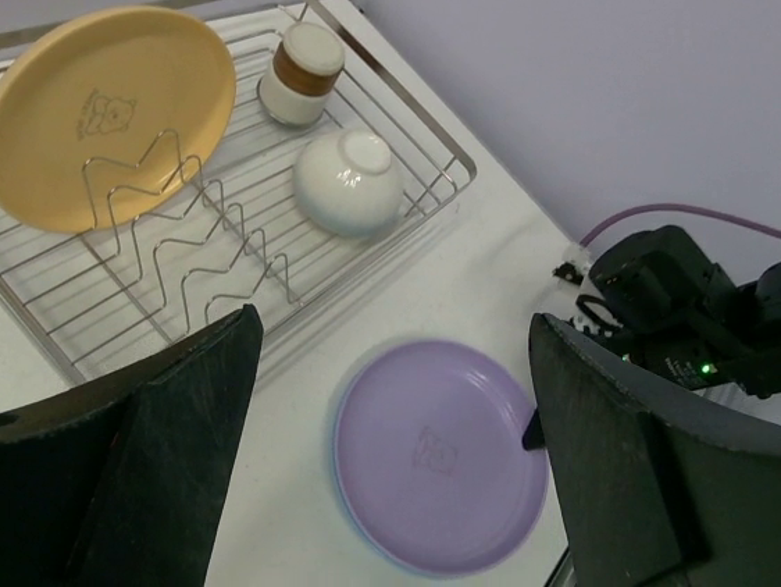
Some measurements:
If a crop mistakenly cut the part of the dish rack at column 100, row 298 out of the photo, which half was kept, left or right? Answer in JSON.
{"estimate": "right"}
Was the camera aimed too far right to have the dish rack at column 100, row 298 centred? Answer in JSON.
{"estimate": "yes"}
